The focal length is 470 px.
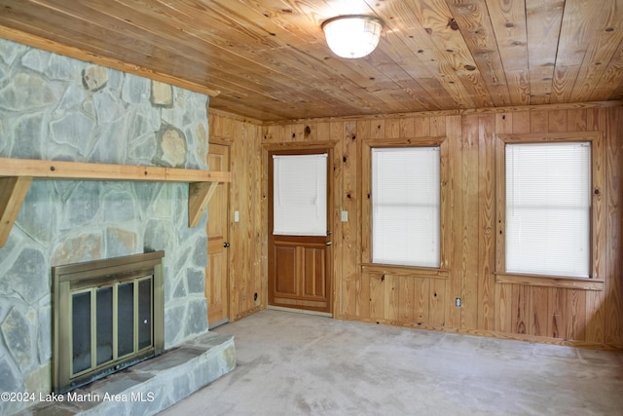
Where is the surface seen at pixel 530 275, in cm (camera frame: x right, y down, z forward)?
(213, 66, 461)

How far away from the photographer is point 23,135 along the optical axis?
2594mm

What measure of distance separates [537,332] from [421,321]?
1130 mm

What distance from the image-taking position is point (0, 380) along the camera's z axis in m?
2.48

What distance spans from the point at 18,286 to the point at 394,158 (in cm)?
373

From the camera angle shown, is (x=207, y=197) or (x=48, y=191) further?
(x=207, y=197)

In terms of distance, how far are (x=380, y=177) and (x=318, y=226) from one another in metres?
0.94

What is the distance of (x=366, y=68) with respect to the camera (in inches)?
127

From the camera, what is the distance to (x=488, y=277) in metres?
4.79

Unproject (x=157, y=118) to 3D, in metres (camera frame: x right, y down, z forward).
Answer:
(-1.13, -0.66, 3.47)

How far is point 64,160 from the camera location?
2.82m

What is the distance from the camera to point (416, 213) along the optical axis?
5.09 m

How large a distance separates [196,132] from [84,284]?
150 centimetres

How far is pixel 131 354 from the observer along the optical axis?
127 inches

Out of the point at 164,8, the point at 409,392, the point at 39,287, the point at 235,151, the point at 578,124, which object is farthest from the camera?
the point at 235,151

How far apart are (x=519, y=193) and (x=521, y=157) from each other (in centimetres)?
36

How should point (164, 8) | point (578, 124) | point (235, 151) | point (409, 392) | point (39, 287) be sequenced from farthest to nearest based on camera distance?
point (235, 151), point (578, 124), point (409, 392), point (39, 287), point (164, 8)

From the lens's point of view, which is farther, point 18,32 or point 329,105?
point 329,105

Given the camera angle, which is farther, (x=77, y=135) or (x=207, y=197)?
(x=207, y=197)

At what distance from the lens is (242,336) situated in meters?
4.76

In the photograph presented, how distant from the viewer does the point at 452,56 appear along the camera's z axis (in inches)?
115

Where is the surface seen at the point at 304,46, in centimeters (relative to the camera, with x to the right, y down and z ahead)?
(-4, -93, 271)

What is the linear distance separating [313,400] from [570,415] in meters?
1.68
